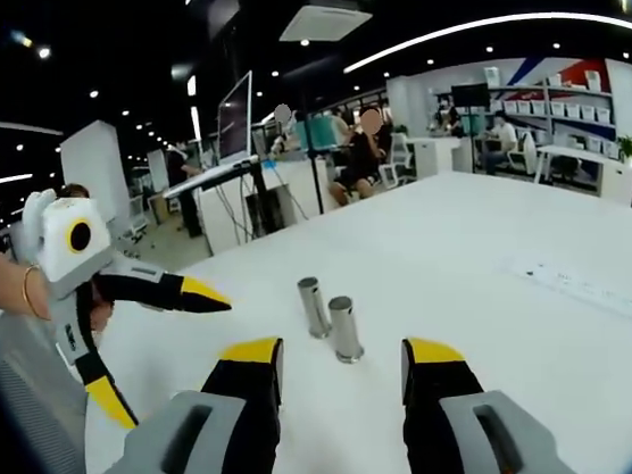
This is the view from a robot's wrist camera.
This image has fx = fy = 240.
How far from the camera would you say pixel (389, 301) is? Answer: The depth is 258 millimetres.
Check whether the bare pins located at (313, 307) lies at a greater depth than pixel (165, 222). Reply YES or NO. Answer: NO
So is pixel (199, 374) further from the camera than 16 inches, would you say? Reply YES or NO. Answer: NO
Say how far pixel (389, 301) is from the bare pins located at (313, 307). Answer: My estimate is 95 millimetres.
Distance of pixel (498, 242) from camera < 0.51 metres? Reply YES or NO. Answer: YES
